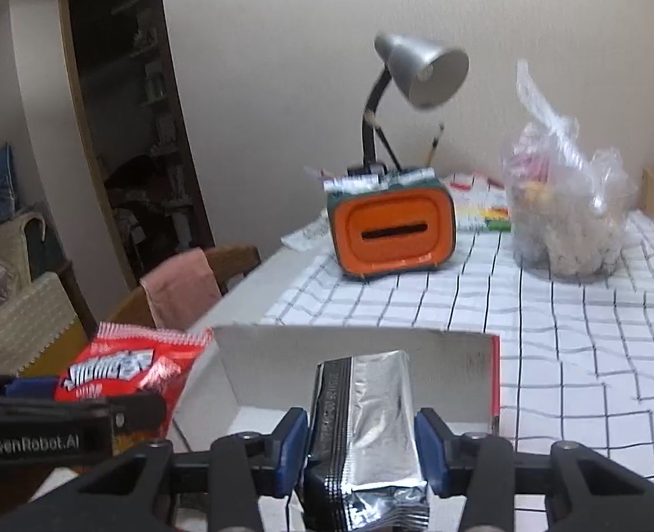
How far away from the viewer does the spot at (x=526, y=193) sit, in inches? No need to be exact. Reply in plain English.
Looking through the camera, the spot at (x=526, y=193) is about 22 in away.
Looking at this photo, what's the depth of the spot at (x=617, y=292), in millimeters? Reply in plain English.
The camera is separated from the spot at (x=617, y=292) by 486 mm.
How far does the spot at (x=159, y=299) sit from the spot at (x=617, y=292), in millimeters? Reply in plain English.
The direct distance between the spot at (x=617, y=292) and the spot at (x=159, y=299) works out to 775 mm.
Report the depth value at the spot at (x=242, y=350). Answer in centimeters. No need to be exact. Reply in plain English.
From the viewpoint of this photo, the spot at (x=242, y=350) is 41 cm away.
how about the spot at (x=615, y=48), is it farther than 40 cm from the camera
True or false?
True
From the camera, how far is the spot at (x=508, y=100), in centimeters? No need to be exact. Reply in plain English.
Measured from the camera, the spot at (x=508, y=100) is 85 cm away.
